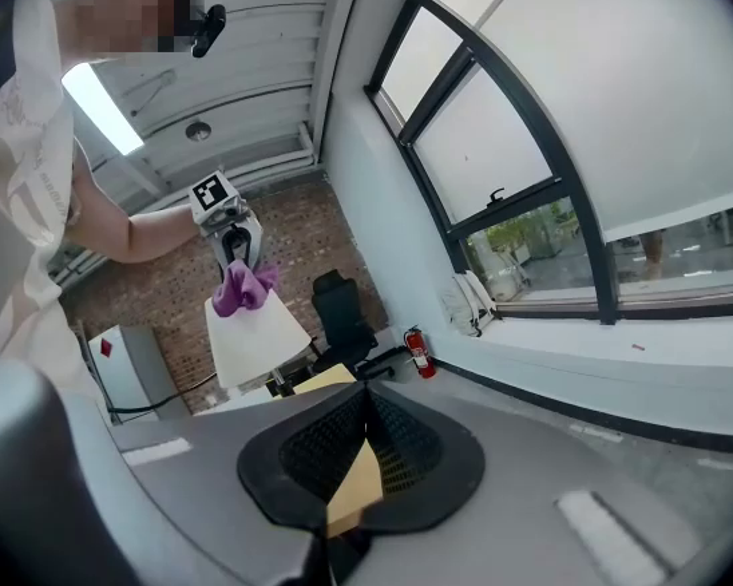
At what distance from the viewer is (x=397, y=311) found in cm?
210.7

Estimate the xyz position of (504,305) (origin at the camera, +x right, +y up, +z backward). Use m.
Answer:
(0.950, -0.097, -1.236)

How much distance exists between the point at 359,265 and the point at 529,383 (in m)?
1.975

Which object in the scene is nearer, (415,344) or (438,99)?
(438,99)

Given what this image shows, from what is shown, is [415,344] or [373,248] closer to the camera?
[415,344]

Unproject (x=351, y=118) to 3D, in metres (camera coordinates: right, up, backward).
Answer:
(-0.129, 1.419, -1.323)

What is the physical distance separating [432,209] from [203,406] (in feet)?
9.967

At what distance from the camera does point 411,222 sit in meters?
1.357

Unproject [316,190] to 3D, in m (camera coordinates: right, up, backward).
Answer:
(-0.624, 1.260, -2.290)

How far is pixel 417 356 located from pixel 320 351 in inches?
43.66

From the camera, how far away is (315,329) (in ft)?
7.261

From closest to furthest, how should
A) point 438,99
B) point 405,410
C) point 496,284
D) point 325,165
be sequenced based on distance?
point 405,410, point 438,99, point 496,284, point 325,165

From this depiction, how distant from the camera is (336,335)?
6.376ft

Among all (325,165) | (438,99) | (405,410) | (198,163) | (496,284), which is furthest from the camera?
(325,165)

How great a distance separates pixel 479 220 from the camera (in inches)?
43.72

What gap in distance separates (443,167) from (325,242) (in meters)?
1.516

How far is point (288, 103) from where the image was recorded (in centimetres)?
145.9

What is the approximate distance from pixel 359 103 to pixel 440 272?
1562mm

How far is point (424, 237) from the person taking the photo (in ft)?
4.520

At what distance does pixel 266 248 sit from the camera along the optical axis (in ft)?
6.880

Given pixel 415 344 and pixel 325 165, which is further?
pixel 325 165

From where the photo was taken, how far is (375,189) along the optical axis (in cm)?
152.0

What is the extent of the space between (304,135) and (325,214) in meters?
0.942
